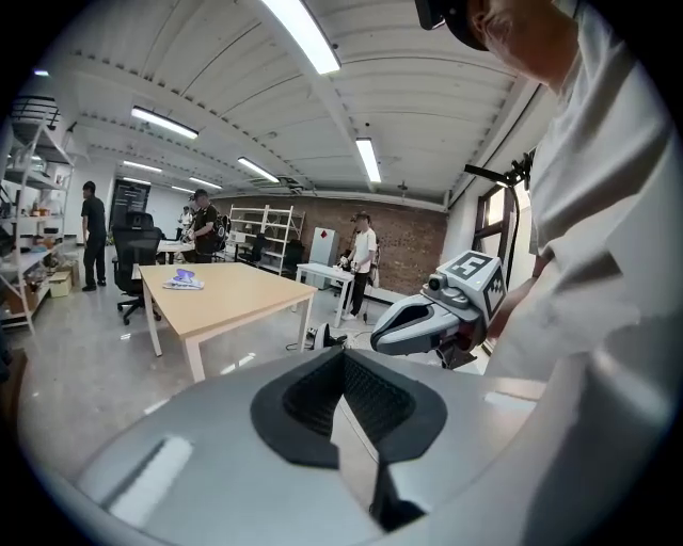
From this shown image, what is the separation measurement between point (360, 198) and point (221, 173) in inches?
189.22

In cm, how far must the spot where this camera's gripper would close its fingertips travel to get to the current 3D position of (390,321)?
11.5

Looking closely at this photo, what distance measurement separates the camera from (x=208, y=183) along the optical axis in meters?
4.350

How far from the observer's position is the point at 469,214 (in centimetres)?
248.2

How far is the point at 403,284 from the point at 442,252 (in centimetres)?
131.0

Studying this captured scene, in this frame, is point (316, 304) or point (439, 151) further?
point (316, 304)

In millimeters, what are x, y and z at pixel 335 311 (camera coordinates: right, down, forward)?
(-66, 753, 3040)

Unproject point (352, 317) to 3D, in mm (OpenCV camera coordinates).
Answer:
(248, 811, 2867)

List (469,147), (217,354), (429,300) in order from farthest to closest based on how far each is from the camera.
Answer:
(469,147), (217,354), (429,300)

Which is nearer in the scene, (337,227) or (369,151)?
(369,151)

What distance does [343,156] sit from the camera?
2902 millimetres

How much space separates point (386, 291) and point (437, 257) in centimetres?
160.0

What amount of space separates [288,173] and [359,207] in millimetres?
2144

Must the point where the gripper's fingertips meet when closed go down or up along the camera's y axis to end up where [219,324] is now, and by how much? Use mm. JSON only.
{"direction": "down", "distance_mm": 163}

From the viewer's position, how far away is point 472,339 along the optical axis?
0.156 metres

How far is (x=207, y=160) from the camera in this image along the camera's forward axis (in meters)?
3.138

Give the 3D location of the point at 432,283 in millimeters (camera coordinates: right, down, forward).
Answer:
(139, 15, 220)

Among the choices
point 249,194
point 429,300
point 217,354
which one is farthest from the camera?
point 249,194

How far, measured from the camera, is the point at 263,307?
799 mm

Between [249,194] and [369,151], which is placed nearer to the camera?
[369,151]

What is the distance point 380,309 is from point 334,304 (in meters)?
1.103

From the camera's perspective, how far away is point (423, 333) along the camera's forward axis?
6.44 inches

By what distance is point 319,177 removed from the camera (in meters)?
4.138

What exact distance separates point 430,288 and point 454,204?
4.414 meters

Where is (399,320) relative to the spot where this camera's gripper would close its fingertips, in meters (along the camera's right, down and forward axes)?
(0.078, 0.014, 0.106)

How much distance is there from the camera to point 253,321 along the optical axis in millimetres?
2014

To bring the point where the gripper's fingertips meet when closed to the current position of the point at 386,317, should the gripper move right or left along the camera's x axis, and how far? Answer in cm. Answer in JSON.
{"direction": "right", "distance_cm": 5.9}
